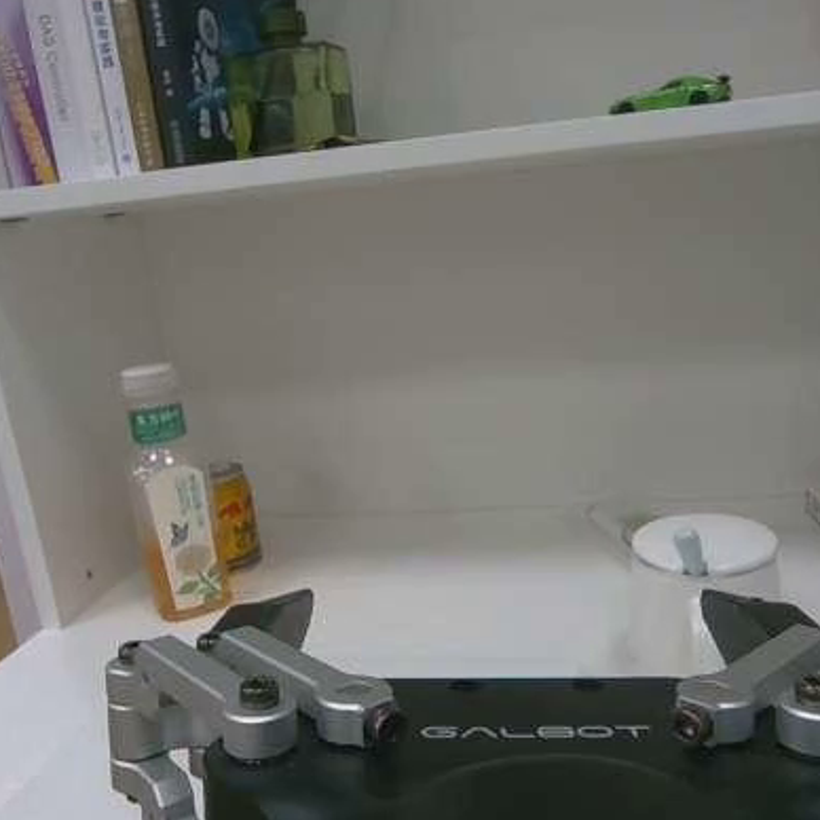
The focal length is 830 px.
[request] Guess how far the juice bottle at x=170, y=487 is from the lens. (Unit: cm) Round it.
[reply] Looking through the camera, the juice bottle at x=170, y=487 is about 64 centimetres away.
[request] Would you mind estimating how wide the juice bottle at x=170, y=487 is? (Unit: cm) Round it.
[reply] The juice bottle at x=170, y=487 has a width of 6 centimetres.
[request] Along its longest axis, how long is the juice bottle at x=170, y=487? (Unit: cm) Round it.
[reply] Measured along its longest side, the juice bottle at x=170, y=487 is about 20 centimetres.
